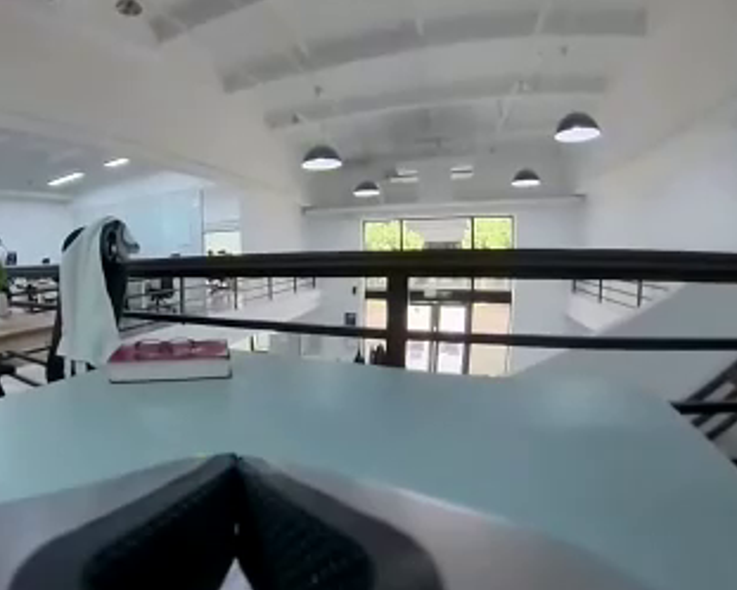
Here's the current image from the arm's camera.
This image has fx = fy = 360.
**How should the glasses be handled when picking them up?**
Grip them gently by the frame and avoid touching or squeezing the lenses.

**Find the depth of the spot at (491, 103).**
6.10m

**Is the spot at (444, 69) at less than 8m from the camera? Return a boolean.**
true

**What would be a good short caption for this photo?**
Tabletop view from an upper floor

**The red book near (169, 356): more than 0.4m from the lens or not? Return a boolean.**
true

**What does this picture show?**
A gripper's dark jaws point over a pale table beside a black railing, in a bright white building with a high ceiling and hanging lamps.

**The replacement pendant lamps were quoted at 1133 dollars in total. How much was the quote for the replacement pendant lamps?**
1133 dollars

